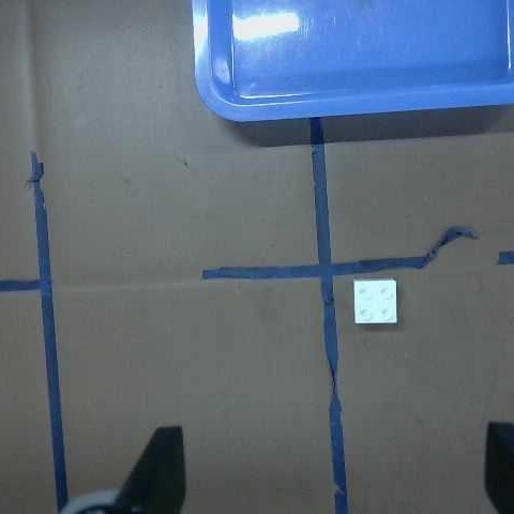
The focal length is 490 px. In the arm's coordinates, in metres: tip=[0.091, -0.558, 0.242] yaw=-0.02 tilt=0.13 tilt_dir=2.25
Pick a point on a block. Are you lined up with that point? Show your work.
Block: pixel (375, 295)
Going straight down, the gripper lands at: (338, 331)
Gap right in the image ≈ 0.028 m
Gap up in the image ≈ 0.031 m
Image right, in the arm's axes = (cos(yaw), sin(yaw)) = (cos(-0.02), sin(-0.02)) = (1.000, -0.020)
Image up, in the arm's axes = (-sin(yaw), cos(yaw)) = (0.020, 1.000)
Move = gap right × image right + gap up × image up = 0.028 × (1.000, -0.020) + 0.031 × (0.020, 1.000) = (0.029, 0.030) m
Target = tip + move = (0.091, -0.558) + (0.029, 0.030) = (0.120, -0.528) m
Length of the move = √(0.029² + 0.030²) = 0.042 m
Lined up (within 0.02 m)? 0.042 ≥ 0.02, so no
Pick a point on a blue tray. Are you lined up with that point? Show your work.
Blue tray: pixel (275, 59)
Going straight down, the gripper lands at: (338, 331)
Gap right in the image ≈ -0.047 m
Gap up in the image ≈ 0.221 m
Image right, in the arm's axes = (cos(yaw), sin(yaw)) = (cos(-0.02), sin(-0.02)) = (1.000, -0.020)
Image up, in the arm's axes = (-sin(yaw), cos(yaw)) = (0.020, 1.000)
Move = gap right × image right + gap up × image up = -0.047 × (1.000, -0.020) + 0.221 × (0.020, 1.000) = (-0.043, 0.222) m
Target = tip + move = (0.091, -0.558) + (-0.043, 0.222) = (0.048, -0.336) m
Length of the move = √((-0.043)² + 0.222²) = 0.226 m
Lined up (within 0.02 m)? 0.226 ≥ 0.02, so no
